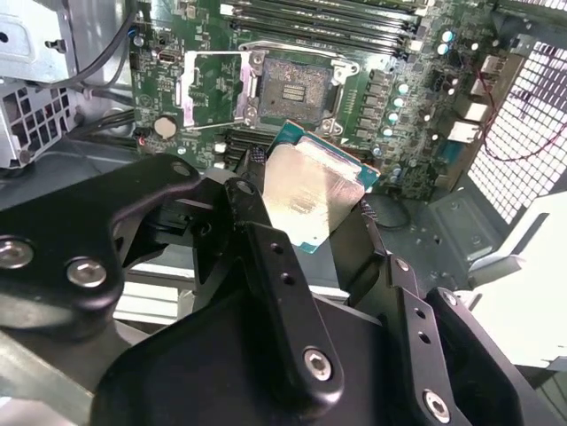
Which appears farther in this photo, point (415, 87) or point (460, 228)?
point (415, 87)

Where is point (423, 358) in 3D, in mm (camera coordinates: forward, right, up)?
(77, 31, -32)

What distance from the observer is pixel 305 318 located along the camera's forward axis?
0.229ft

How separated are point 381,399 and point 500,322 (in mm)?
245

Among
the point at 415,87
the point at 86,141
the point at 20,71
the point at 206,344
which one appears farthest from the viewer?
the point at 86,141

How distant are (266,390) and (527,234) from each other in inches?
9.36

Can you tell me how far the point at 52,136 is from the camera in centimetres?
30.9

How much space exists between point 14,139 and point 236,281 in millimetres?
267

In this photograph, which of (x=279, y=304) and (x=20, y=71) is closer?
(x=279, y=304)

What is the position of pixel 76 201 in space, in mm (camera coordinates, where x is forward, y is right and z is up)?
(74, -43, 2)

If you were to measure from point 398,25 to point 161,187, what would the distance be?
0.856 ft

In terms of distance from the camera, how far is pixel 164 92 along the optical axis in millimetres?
314

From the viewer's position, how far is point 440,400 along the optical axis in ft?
0.223

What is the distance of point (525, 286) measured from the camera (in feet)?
0.794

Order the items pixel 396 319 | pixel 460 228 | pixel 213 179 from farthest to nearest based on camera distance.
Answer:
1. pixel 460 228
2. pixel 213 179
3. pixel 396 319

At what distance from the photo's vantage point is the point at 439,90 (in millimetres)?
298

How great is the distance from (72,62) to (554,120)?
0.318m

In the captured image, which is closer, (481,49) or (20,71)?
(20,71)

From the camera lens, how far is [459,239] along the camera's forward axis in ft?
0.903

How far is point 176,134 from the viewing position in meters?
0.336

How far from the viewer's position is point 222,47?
0.955 ft

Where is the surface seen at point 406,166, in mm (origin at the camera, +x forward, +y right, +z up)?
(351, 124, 45)

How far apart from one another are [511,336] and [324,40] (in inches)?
11.00
